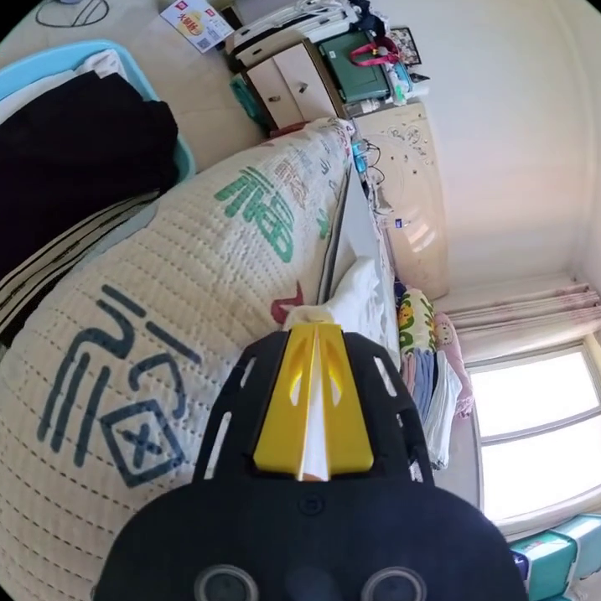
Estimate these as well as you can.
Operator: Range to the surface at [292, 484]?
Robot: about 4.6 centimetres
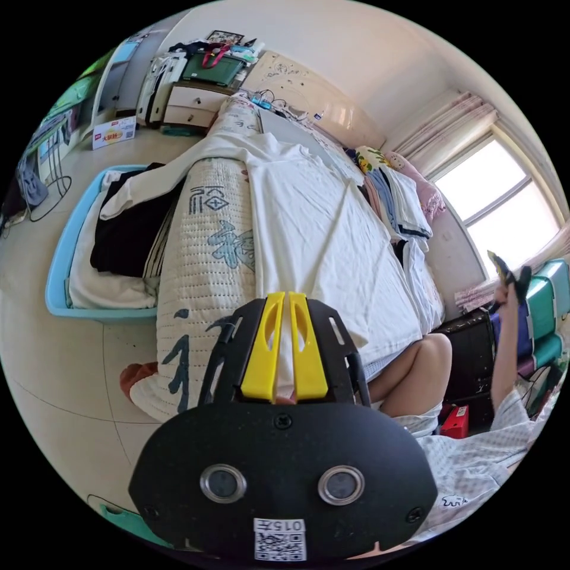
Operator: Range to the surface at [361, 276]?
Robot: about 27.5 centimetres
